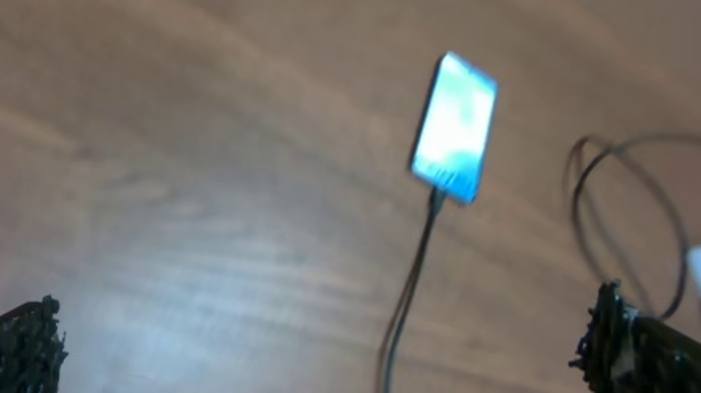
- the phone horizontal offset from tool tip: right: 141 mm
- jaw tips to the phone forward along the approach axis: 393 mm
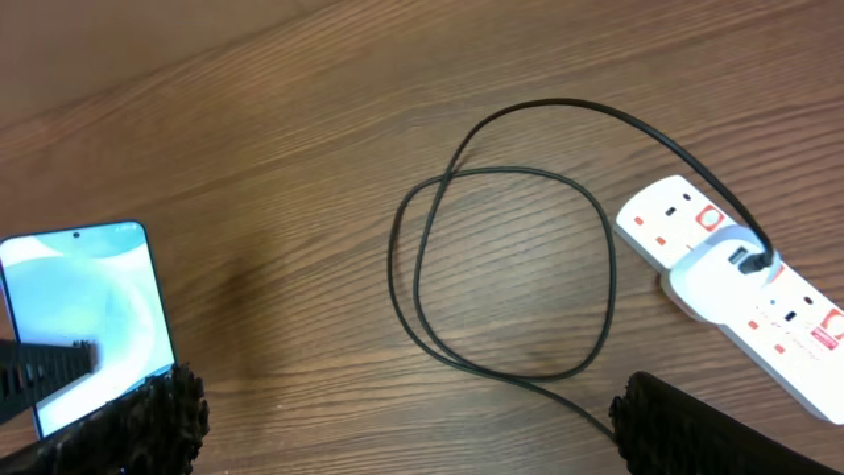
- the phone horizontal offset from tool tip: left: 209 mm
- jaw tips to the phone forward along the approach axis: 152 mm
